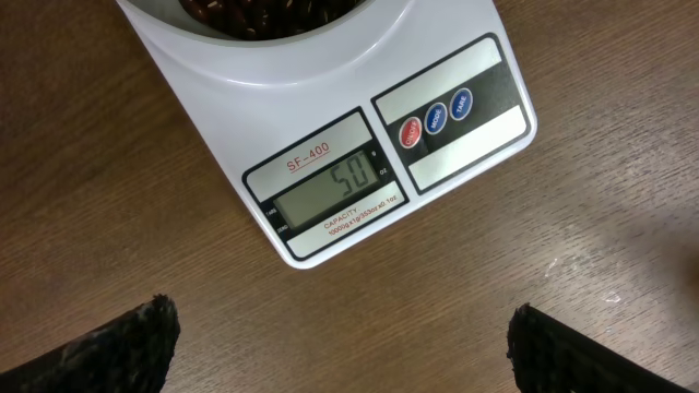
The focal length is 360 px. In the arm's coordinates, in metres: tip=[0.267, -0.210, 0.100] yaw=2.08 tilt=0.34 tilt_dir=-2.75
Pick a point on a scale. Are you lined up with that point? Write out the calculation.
Scale: pixel (327, 164)
Going straight down, the gripper lands at: (341, 240)
Gap right in the picture ≈ -0.007 m
Gap up in the picture ≈ 0.041 m
Picture right, in the arm's axes = (cos(yaw), sin(yaw)) = (cos(2.08), sin(2.08)) = (-0.487, 0.873)
Picture up, in the arm's axes = (-sin(yaw), cos(yaw)) = (-0.873, -0.487)
Move = gap right · picture right + gap up · picture up = -0.007 · (-0.487, 0.873) + 0.041 · (-0.873, -0.487) = (-0.032, -0.026) m
Target = tip + move = (0.267, -0.210) + (-0.032, -0.026) = (0.235, -0.236) m
Length of the move = √((-0.032)² + (-0.026)²) = 0.041 m
Lined up (within 0.02 m)? 0.041 ≥ 0.02, so no
